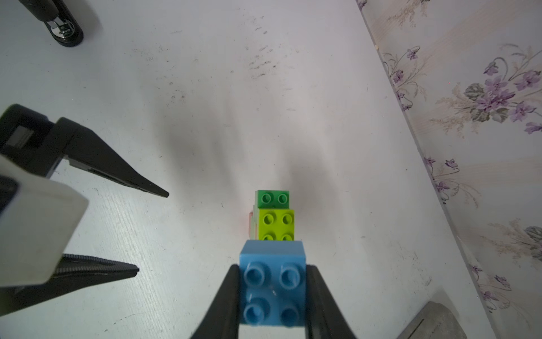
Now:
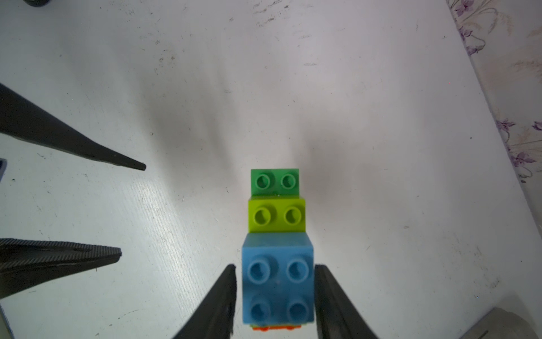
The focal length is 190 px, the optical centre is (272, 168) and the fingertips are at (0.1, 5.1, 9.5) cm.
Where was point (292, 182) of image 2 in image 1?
[285, 199]
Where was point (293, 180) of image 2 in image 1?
[286, 197]
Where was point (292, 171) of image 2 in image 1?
[284, 192]
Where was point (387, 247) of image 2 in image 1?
[349, 253]
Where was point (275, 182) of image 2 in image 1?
[273, 199]
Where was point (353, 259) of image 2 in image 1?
[323, 263]
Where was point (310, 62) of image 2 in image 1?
[292, 108]
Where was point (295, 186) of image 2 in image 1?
[287, 202]
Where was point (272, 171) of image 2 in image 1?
[272, 192]
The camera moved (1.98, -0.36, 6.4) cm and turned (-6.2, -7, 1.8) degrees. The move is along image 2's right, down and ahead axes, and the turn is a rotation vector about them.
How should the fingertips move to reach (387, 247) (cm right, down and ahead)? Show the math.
In image 1: (349, 253)
Lens distortion: small, but non-square pixels can throw off triangulation
Depth by eye ≈ 26.9 cm
Right of the camera ≈ 16.1 cm
Down from the camera ≈ 10.4 cm
From the fingertips = (right, down, depth) - fingertips = (16.1, 10.4, 26.9) - (0.1, 5.1, 9.5) = (16.0, 5.3, 17.4) cm
Between the fingers? no
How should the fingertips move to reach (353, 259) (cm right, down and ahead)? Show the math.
In image 1: (323, 263)
Lens distortion: small, but non-square pixels can throw off triangulation
Depth by eye ≈ 26.5 cm
Right of the camera ≈ 11.2 cm
Down from the camera ≈ 11.9 cm
From the fingertips = (right, down, depth) - fingertips = (11.2, 11.9, 26.5) - (0.1, 5.1, 9.5) = (11.1, 6.8, 17.0) cm
Between the fingers? no
